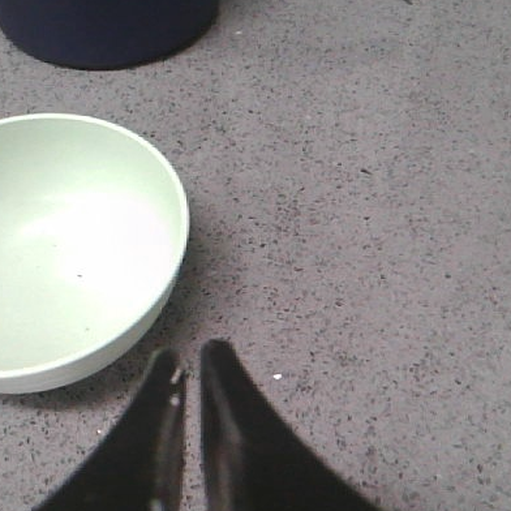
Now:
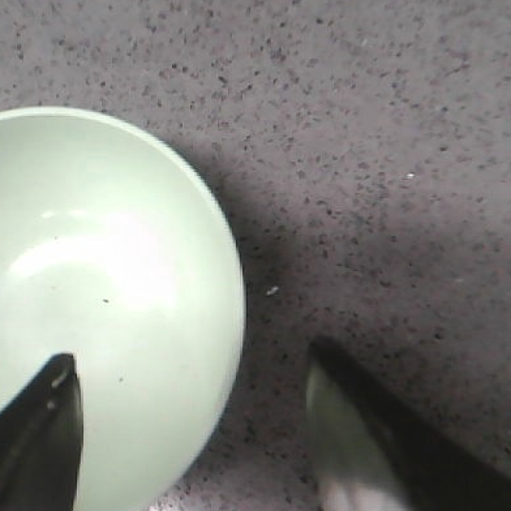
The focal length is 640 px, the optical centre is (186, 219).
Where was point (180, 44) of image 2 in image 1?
[149, 121]
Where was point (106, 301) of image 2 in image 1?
[79, 276]
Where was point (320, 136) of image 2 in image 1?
[250, 177]
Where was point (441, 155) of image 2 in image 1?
[337, 191]
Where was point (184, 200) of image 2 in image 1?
[147, 178]
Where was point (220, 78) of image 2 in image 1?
[178, 141]
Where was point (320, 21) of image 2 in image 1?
[251, 111]
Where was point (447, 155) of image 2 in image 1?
[342, 191]
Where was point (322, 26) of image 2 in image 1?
[253, 114]
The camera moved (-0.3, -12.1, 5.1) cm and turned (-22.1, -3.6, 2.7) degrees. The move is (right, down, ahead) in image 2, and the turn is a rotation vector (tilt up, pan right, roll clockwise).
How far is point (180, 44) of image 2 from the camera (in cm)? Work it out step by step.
In image 1: (149, 121)
Lens distortion: small
Without the rotation = (149, 121) rotated by (22.1, 3.6, -2.7) degrees = (176, -161)
Shift in y = -161 - 44 = -205 px
Pixels from centre = -161 - 219 = -380 px
Depth = (focal length · move down - pixels from centre · move ahead) / shift = (640 · (-12.1) - (-380) · 5.1) / (-205) = (-7744 - (-1938)) / (-205) = -5806 / (-205) = 28.3 cm
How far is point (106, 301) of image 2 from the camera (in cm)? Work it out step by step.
In image 1: (79, 276)
Lens distortion: small
Without the rotation = (79, 276) rotated by (22.1, 3.6, -2.7) degrees = (114, 28)
Shift in y = 28 - 301 = -273 px
Pixels from centre = 28 - 219 = -191 px
Depth = (focal length · move down - pixels from centre · move ahead) / shift = (640 · (-12.1) - (-191) · 5.1) / (-273) = (-7744 - (-974.1)) / (-273) = -6769.9 / (-273) = 24.8 cm
